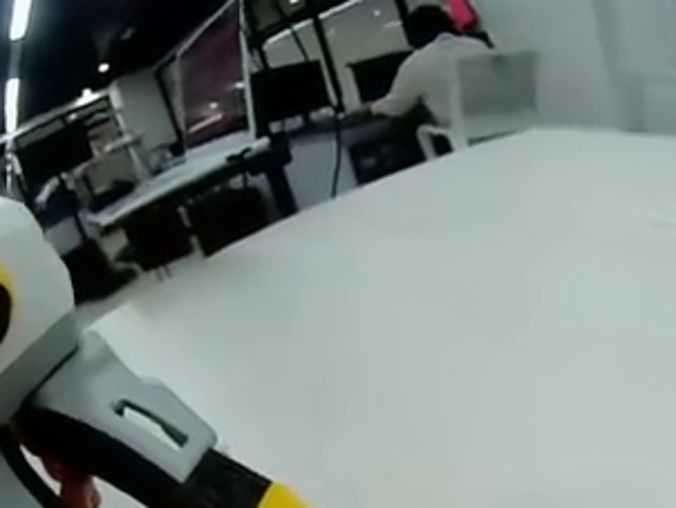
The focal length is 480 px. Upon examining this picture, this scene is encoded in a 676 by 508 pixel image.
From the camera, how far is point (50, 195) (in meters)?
3.292

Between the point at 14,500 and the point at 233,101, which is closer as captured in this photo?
the point at 14,500

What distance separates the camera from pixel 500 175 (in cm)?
67.2

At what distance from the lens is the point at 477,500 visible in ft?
0.544

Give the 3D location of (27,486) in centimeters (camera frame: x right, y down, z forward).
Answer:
(-9.3, 6.2, 10.5)

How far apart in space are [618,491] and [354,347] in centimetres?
18.8

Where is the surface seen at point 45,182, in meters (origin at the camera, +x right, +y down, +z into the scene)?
(-2.108, -0.659, 3.022)

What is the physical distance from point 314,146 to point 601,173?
5.384ft

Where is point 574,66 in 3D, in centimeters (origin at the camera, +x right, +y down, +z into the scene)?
(112.3, -99.8, 201.6)

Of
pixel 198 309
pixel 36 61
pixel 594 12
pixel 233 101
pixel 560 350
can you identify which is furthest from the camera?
pixel 36 61

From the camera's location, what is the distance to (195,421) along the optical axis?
0.451 ft

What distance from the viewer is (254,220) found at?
8.141 ft

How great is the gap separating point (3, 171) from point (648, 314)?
18.520 ft

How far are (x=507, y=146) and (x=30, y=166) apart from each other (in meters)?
3.264

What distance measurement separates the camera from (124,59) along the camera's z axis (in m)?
4.662

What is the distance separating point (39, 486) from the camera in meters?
0.112

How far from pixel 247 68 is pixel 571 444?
61.7 centimetres

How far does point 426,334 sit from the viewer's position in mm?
298

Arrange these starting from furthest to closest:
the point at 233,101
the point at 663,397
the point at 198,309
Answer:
the point at 233,101 → the point at 198,309 → the point at 663,397

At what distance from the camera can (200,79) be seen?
2.616ft

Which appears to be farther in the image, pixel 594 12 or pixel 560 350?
pixel 594 12

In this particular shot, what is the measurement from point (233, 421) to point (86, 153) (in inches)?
136.63

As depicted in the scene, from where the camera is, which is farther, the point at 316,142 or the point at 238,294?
the point at 316,142
